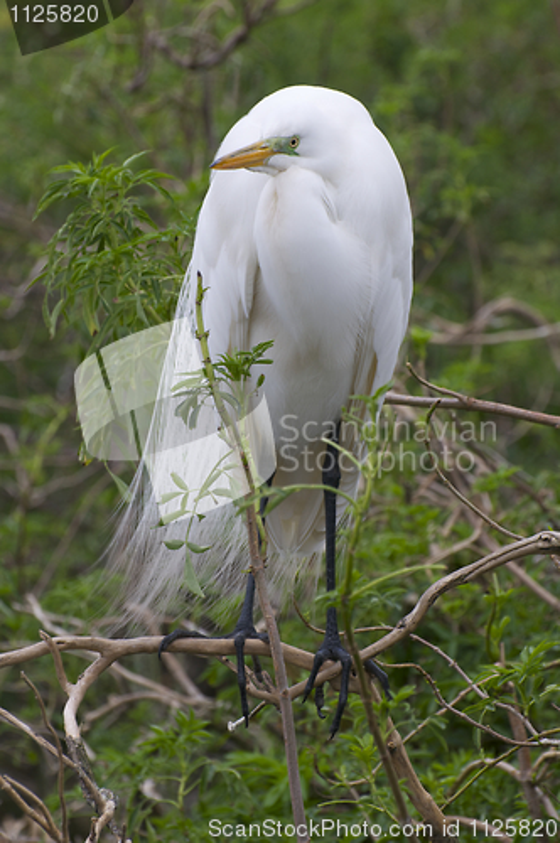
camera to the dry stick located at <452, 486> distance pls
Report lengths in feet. 4.1
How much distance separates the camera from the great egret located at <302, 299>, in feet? 4.2
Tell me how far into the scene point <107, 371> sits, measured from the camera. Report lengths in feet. 4.0
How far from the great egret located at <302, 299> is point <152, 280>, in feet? 0.6
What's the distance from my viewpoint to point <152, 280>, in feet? 3.9
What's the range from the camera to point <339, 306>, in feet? 4.3
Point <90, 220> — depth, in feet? 3.9
